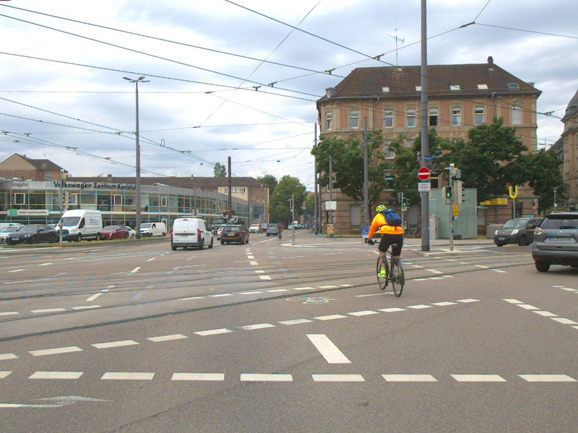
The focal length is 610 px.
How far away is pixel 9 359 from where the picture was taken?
634cm

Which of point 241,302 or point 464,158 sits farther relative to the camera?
point 464,158

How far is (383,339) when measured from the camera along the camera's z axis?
25.4ft

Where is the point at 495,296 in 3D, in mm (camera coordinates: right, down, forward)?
(4050, 1491, 12104)

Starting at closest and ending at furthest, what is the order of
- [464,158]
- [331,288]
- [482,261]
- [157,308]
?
[157,308] → [331,288] → [482,261] → [464,158]

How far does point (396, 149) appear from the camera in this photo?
66271 mm

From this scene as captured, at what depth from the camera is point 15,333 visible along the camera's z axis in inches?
305

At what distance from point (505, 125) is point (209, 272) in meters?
61.3

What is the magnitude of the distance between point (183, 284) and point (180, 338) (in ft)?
20.7

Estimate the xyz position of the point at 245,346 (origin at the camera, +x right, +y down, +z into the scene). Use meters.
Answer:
(-0.51, 1.46, 7.18)

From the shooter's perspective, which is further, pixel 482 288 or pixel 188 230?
pixel 188 230

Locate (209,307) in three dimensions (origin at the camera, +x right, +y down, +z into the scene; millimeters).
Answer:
(-1323, 1435, 10122)

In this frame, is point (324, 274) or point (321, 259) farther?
point (321, 259)

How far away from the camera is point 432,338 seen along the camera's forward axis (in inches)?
311

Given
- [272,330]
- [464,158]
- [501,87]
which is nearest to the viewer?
[272,330]

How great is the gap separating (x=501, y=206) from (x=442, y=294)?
62.7 meters

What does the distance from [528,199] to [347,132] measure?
21952 mm

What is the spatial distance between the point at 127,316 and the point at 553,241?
40.4 feet

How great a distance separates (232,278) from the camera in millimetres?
15431

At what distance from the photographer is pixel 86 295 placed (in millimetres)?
11789

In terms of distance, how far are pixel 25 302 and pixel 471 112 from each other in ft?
221

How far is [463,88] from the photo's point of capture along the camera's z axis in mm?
72434

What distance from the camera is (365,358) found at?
6.70 m
